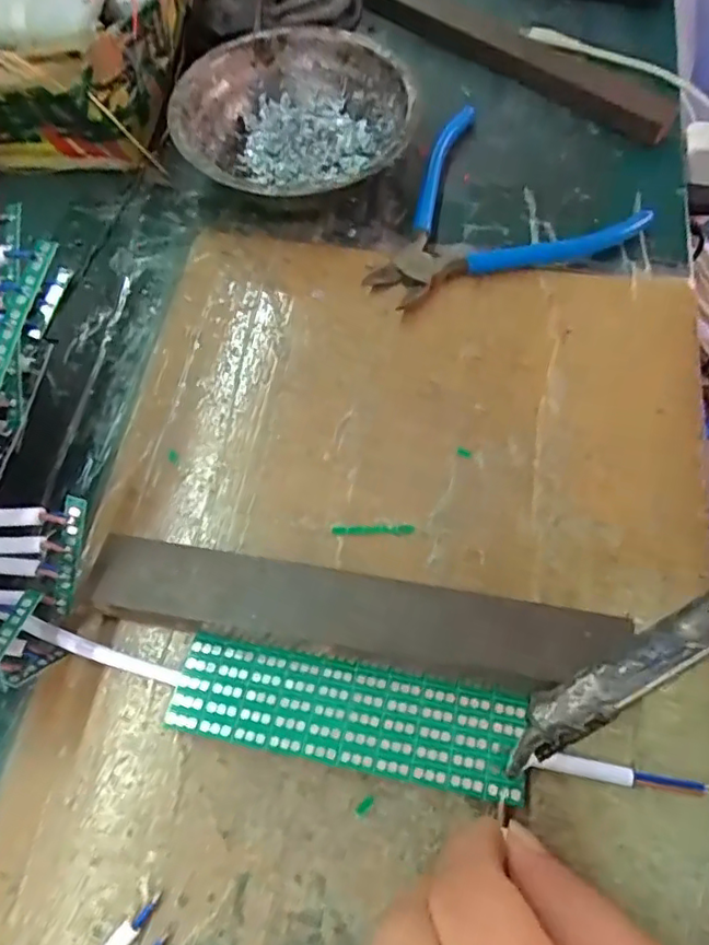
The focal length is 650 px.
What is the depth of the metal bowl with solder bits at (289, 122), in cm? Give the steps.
Edges: (166, 111), (413, 111)
Physical size ~ 13.3 cm
Apparent size = 413 - 166 = 247 px
Depth = focal length * physical size / apparent size = 650 * 13.3 / 247 = 35.0 cm
